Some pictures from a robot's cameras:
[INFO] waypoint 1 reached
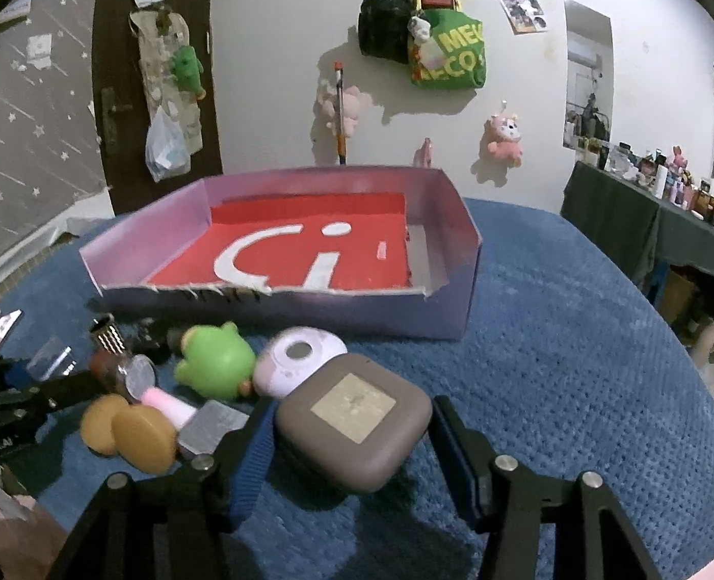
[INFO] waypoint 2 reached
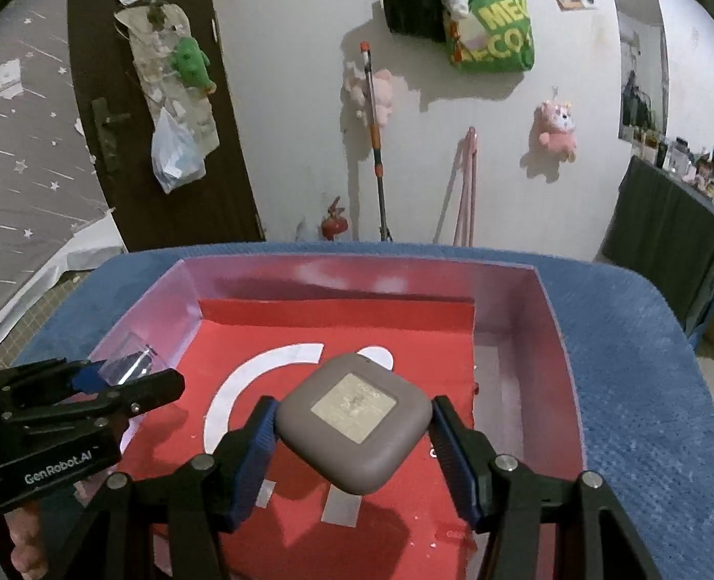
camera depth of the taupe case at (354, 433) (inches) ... 4
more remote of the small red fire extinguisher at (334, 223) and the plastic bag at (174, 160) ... small red fire extinguisher
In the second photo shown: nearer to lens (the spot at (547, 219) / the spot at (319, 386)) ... spot at (319, 386)
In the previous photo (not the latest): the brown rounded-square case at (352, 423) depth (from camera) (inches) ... 4
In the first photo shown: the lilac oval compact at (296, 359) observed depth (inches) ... 6
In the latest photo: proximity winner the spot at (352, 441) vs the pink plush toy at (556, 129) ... spot at (352, 441)
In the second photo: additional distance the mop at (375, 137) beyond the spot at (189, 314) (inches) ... 32
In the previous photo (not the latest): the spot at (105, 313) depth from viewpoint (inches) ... 9
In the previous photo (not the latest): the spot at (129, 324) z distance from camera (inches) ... 8
